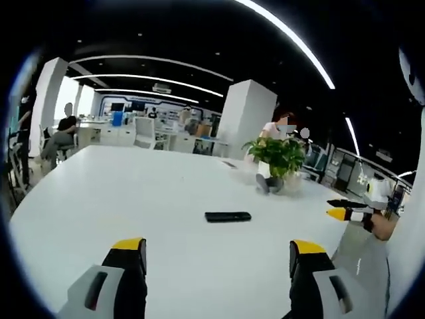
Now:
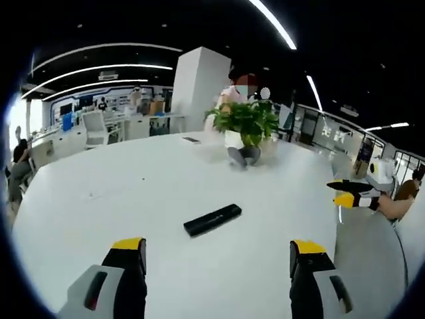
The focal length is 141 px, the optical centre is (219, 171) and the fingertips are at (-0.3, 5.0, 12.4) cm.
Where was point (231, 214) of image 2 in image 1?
[242, 218]
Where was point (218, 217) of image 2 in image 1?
[233, 217]
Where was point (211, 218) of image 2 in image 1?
[227, 215]
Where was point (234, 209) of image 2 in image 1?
[246, 216]
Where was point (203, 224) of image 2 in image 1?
[220, 217]
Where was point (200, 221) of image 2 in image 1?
[218, 215]
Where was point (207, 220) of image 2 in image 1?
[223, 216]
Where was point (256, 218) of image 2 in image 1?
[264, 225]
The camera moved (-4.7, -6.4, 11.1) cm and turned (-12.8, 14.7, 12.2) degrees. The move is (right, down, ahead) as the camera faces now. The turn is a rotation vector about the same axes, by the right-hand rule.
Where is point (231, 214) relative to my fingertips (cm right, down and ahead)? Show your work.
In image 1: (242, 218)
Lens distortion: small
With the camera's turn undone = (242, 218) rotated by (12.8, -14.7, -12.2) degrees = (211, 183)
Shift in y = 183 − 214 = -31 px
Pixels from centre = 183 − 171 = 12 px
Depth = (focal length × move down − pixels from centre × move ahead) / shift = (141 × (-6.4) − 12 × 11.1) / (-31) = (-902.4 − 133.2) / (-31) = -1035.6 / (-31) = 33.4 cm
Right of the camera ≈ 2.8 cm
Down from the camera ≈ 10.5 cm
From the fingertips = (right, down, depth) − fingertips = (2.8, 10.5, 33.4) − (-0.3, 5.0, 12.4) = (3.1, 5.5, 21.0) cm
Between the fingers? no
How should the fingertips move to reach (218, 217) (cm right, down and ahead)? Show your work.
In image 1: (233, 217)
Lens distortion: small
With the camera's turn undone = (233, 217) rotated by (12.8, -14.7, -12.2) degrees = (203, 184)
Shift in y = 184 − 217 = -33 px
Pixels from centre = 184 − 171 = 13 px
Depth = (focal length × move down − pixels from centre × move ahead) / shift = (141 × (-6.4) − 13 × 11.1) / (-33) = (-902.4 − 144.3) / (-33) = -1046.7 / (-33) = 31.7 cm
Right of the camera ≈ -0.3 cm
Down from the camera ≈ 10.8 cm
From the fingertips = (right, down, depth) − fingertips = (-0.3, 10.8, 31.7) − (-0.3, 5.0, 12.4) = (0.0, 5.8, 19.3) cm
Between the fingers? no
